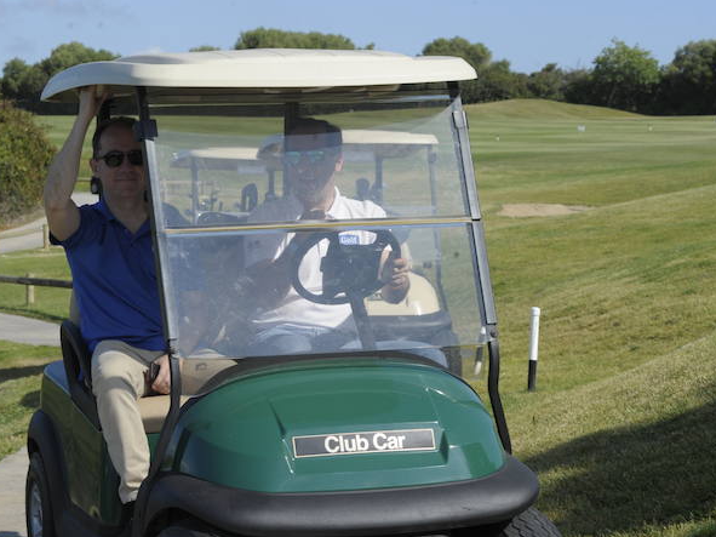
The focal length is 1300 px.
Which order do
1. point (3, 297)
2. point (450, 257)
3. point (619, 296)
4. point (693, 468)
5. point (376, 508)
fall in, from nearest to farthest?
point (376, 508) < point (450, 257) < point (693, 468) < point (619, 296) < point (3, 297)

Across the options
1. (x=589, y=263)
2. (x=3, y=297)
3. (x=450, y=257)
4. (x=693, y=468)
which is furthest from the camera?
(x=3, y=297)

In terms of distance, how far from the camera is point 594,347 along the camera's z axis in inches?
529

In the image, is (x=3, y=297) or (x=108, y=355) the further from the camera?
(x=3, y=297)

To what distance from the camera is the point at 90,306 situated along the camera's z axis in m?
4.91

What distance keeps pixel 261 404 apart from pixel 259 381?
0.17 metres

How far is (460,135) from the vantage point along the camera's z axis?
4.49 m

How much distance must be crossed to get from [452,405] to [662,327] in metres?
9.65

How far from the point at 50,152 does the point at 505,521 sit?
49.8m

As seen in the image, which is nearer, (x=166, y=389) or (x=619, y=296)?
(x=166, y=389)

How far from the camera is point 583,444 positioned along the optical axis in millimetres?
7582

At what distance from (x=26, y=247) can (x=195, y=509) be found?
36.7 meters

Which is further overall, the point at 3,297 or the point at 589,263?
the point at 3,297

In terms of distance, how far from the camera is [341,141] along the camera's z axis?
4.51 m

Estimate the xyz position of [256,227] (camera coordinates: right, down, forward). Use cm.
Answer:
(-34, -14, 437)

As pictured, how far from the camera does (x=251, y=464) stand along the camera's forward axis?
12.5 ft

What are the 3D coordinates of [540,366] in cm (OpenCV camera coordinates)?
(179, 96, 1276)

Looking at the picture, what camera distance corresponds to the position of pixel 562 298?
1704 cm

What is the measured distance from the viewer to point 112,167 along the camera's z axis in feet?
16.3

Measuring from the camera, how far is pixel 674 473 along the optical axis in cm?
639

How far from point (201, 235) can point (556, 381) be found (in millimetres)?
7877

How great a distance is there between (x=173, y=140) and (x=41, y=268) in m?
28.2

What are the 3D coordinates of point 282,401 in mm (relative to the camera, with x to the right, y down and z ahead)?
(-230, 408, 3971)
